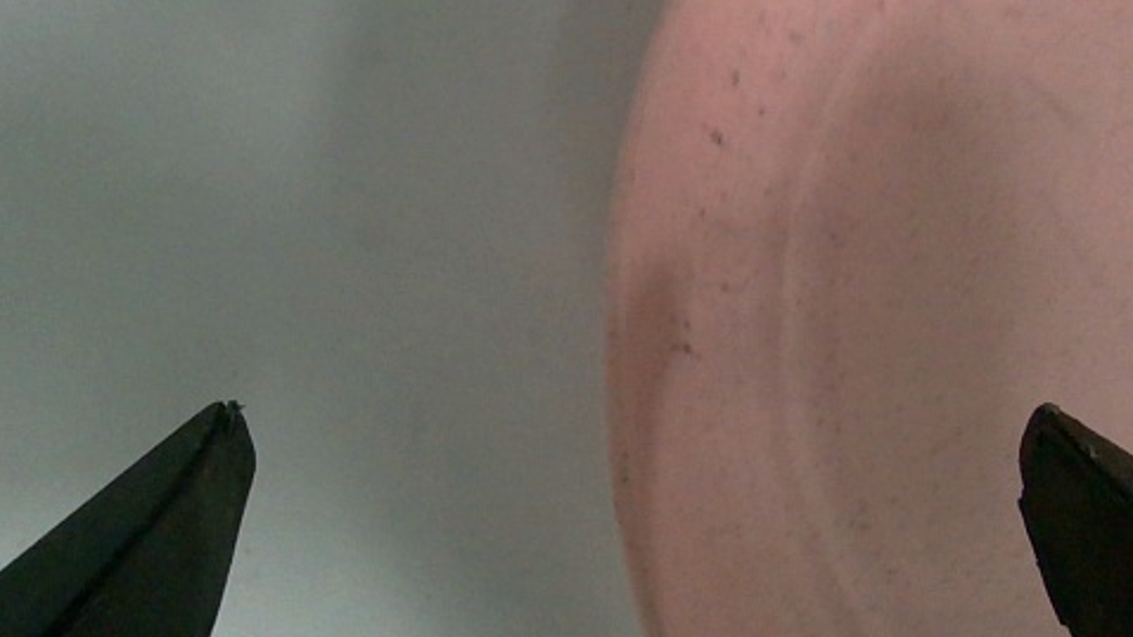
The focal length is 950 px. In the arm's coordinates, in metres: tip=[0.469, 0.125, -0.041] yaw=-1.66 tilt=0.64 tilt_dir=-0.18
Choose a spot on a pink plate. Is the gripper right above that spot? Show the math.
Pink plate: at (954, 169)
Spot straight below the gripper: (588, 396)
Error right in the image ≈ 0.058 m
Error up in the image ≈ 0.033 m
Image right, in the arm's axes = (cos(yaw), sin(yaw)) = (cos(-1.66), sin(-1.66)) = (-0.089, -0.996)
Image up, in the arm's axes = (-sin(yaw), cos(yaw)) = (0.996, -0.089)
Move = error right * image right + error up * image up = 0.058 * (-0.089, -0.996) + 0.033 * (0.996, -0.089) = (0.028, -0.061) m
New position = tip + move = (0.469, 0.125) + (0.028, -0.061) = (0.497, 0.064) m
Distance to move = sqrt(0.028^2 + (-0.061)^2) = 0.067 m
Lined up (within 0.02 m)? 0.067 >= 0.02, so no
